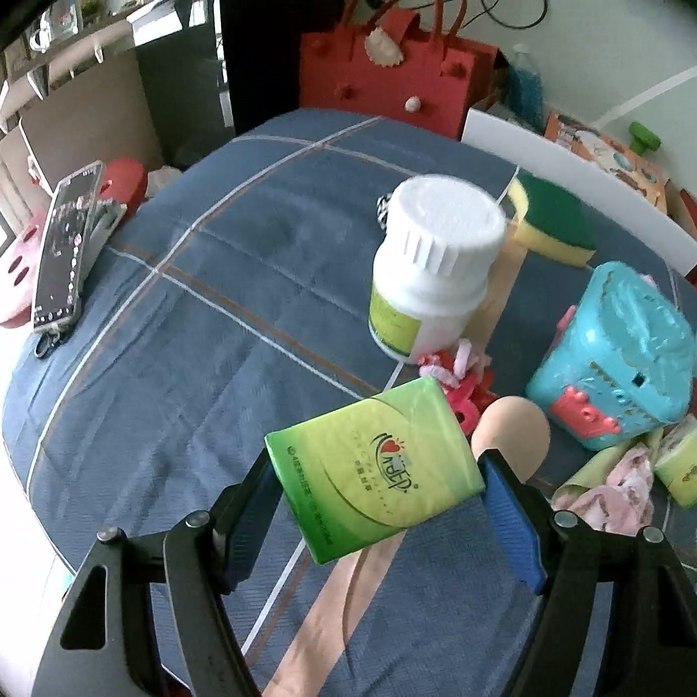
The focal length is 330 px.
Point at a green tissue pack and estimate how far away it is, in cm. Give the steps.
Pixel: (375, 469)
Opposite edges: (350, 404), (401, 531)
Size in pixels = √((401 − 350)² + (531 − 404)²) = 137 px
Real size ≈ 4.5 cm
Distance = focal length × real size ÷ size in pixels = 330 × 4.5 ÷ 137 = 10.8 cm
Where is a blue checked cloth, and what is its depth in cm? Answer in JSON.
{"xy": [192, 322], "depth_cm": 19.5}
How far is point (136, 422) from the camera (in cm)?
16.2
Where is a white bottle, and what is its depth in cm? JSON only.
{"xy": [434, 268], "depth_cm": 12.5}
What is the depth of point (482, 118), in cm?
33.4
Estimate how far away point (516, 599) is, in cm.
13.8
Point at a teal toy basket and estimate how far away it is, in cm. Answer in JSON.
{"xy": [616, 354], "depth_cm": 11.8}
